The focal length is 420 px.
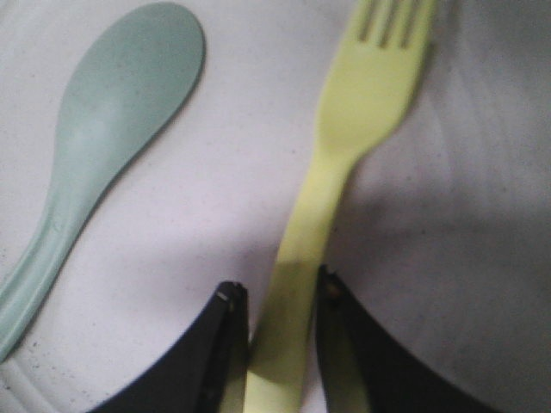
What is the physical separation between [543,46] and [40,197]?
163 mm

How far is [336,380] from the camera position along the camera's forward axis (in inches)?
3.63

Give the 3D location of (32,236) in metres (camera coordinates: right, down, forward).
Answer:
(-0.086, 0.014, 0.152)

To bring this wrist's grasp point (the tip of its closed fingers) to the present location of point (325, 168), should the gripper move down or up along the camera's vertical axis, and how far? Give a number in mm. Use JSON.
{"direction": "up", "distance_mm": 40}

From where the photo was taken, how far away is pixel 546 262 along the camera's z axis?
0.116 m

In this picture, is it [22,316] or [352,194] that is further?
[22,316]

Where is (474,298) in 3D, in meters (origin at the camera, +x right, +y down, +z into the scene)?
(0.057, 0.028, 0.120)

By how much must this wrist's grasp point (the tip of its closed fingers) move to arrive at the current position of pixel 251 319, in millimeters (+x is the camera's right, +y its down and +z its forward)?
(-9, 6, 15)

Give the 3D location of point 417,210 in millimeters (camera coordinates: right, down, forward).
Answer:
(41, 4, 122)

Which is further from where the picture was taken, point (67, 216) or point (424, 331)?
point (67, 216)

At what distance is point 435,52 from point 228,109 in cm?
6.3

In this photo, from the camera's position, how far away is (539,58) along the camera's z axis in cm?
11.4

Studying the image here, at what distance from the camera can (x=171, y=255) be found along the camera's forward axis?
0.465ft

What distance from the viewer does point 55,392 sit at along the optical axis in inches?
6.21

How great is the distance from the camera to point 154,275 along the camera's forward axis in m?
0.143

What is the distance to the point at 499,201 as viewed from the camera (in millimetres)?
119

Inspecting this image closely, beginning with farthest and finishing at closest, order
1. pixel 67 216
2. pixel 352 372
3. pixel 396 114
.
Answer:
1. pixel 67 216
2. pixel 396 114
3. pixel 352 372

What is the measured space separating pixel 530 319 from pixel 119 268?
0.127 meters

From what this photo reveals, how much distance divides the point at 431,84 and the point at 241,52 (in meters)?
0.058

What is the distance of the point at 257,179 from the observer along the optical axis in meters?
0.133

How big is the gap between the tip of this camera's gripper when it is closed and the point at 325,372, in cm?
1.9

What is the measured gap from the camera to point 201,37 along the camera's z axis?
5.21 inches

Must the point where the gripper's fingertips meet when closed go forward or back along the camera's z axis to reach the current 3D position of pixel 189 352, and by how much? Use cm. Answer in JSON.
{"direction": "back", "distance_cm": 3.8}

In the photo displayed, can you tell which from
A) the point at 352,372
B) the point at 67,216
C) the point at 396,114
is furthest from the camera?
the point at 67,216

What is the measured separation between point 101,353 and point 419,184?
0.121 m

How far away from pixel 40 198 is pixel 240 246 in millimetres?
75

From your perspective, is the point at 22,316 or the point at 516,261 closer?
the point at 516,261
